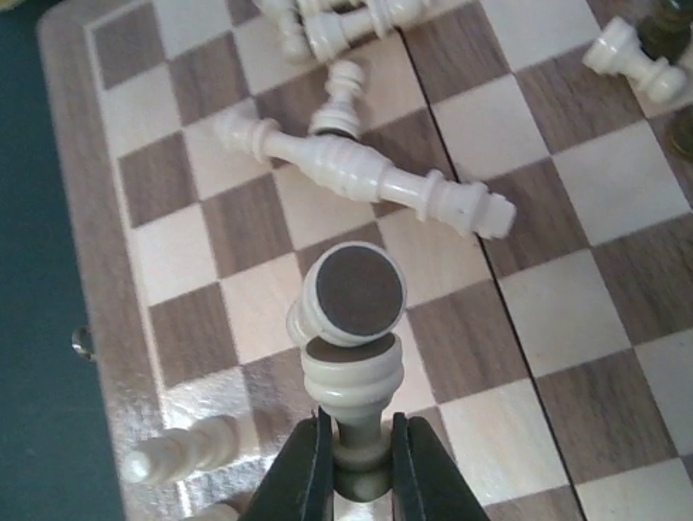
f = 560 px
Seen from the camera, the surface at x=572, y=156 lies at a depth of 16.8cm.
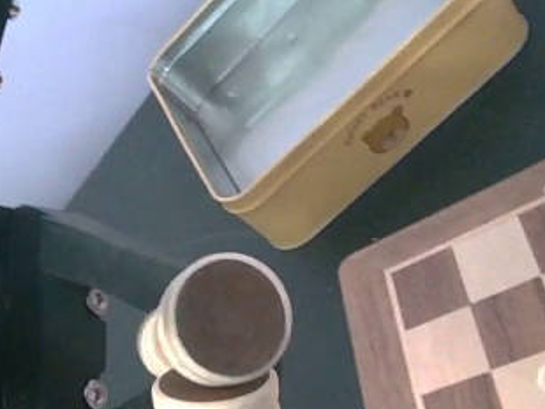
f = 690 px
Seen from the camera, the surface at x=194, y=376 lies at a depth of 8.0cm.
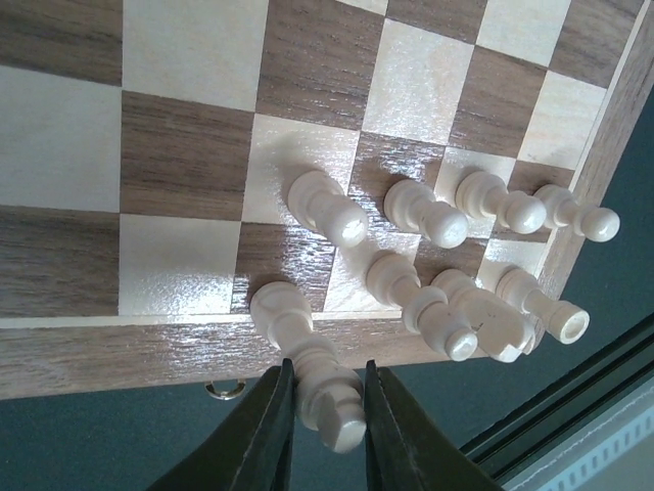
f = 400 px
Seen from the camera, the surface at x=366, y=311 lies at a depth of 14.1cm.
